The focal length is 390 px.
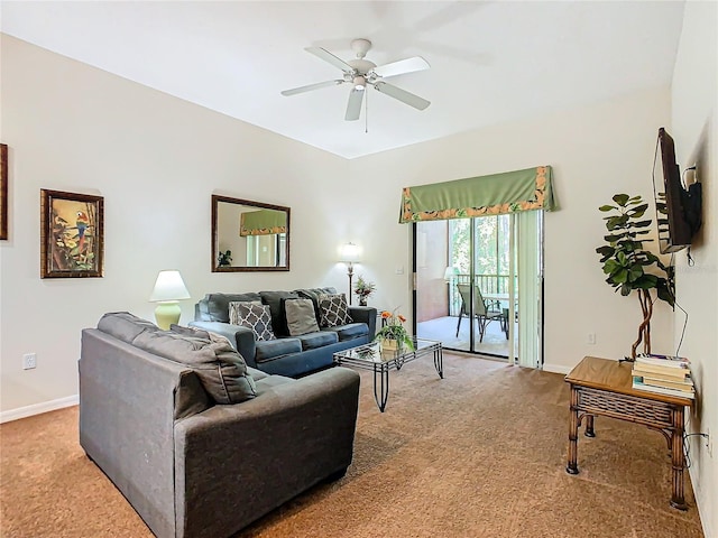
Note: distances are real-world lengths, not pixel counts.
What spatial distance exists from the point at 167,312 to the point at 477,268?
12.4 ft

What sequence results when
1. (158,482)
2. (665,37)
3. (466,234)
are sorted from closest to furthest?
(158,482), (665,37), (466,234)

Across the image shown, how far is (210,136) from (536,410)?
4.28m

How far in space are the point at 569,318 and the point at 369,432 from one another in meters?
2.81

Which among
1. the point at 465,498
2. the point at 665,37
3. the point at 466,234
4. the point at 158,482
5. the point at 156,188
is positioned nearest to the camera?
the point at 158,482

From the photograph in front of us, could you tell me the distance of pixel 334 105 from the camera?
421cm

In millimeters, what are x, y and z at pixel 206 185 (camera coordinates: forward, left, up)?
(4348, 1700, 935)

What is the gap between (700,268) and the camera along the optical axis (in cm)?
202

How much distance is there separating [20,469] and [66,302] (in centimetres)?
144

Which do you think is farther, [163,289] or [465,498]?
[163,289]

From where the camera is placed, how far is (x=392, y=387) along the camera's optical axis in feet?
12.6

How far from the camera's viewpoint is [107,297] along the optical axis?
140 inches

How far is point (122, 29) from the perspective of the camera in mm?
2859

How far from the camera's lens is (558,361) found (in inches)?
174

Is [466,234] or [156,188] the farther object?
[466,234]

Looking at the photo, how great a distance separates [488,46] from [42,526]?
4.04 meters

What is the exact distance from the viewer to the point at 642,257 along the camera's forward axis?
12.3 feet

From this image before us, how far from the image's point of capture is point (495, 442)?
105 inches

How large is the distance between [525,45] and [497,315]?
3242mm

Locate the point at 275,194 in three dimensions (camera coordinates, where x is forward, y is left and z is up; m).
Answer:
(5.15, 1.11, 0.99)

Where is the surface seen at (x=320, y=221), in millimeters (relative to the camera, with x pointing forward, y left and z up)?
(5812, 579, 713)

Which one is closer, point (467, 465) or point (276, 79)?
point (467, 465)

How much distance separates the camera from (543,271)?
453 cm
